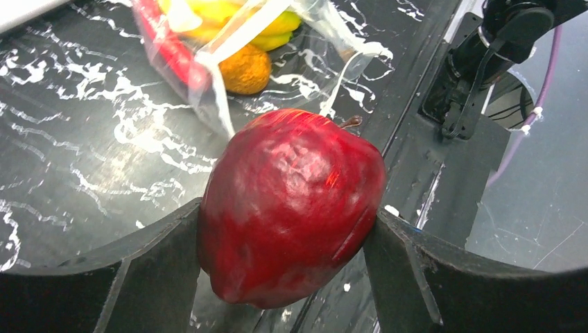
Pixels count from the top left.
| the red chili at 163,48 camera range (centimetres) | 29.2 |
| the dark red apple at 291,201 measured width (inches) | 2.6 |
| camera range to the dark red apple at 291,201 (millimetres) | 102 |
